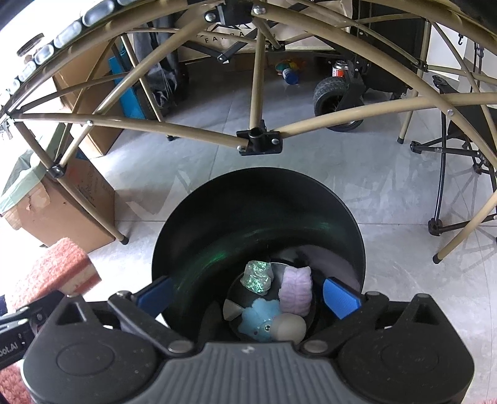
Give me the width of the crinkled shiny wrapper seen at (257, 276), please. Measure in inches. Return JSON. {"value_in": 2.2}
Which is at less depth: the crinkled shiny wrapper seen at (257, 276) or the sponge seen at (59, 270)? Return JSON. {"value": "sponge"}
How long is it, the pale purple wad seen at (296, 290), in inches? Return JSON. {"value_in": 3.4}
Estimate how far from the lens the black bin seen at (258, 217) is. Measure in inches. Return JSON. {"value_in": 13.9}
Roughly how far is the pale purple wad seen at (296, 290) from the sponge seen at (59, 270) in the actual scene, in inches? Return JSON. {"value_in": 14.1}
